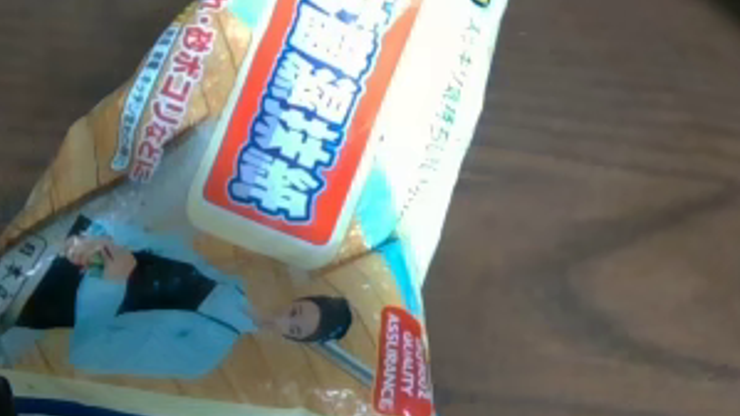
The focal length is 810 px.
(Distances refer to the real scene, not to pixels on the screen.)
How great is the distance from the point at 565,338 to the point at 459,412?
0.046m

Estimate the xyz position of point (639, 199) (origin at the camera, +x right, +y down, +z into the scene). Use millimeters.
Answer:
(100, -3, 296)

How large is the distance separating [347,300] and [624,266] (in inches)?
4.63

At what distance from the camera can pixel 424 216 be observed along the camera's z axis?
0.795 ft

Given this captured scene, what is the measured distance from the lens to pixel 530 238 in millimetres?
278

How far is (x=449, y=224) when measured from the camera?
272 millimetres

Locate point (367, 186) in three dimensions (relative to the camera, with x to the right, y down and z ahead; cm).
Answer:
(0.0, -0.6, 23.4)

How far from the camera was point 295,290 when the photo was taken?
21.9cm

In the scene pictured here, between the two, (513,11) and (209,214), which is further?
(513,11)

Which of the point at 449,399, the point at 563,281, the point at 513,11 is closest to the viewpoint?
the point at 449,399

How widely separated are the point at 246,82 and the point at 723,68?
21.5 cm

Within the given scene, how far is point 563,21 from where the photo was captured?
12.45 inches

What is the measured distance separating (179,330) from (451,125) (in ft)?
0.327

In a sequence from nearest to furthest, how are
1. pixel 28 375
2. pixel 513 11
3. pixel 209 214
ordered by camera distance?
pixel 28 375, pixel 209 214, pixel 513 11

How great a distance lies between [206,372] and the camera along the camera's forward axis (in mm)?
201

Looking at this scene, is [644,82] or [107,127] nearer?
[107,127]

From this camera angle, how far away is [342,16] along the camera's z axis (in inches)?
9.10

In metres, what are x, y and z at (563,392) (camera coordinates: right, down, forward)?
(0.062, 0.059, 0.261)

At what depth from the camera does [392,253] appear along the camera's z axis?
229mm

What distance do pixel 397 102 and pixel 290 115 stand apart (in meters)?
0.033

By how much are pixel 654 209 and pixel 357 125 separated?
0.128 meters

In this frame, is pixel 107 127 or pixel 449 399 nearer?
pixel 107 127

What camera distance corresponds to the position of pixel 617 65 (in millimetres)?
315
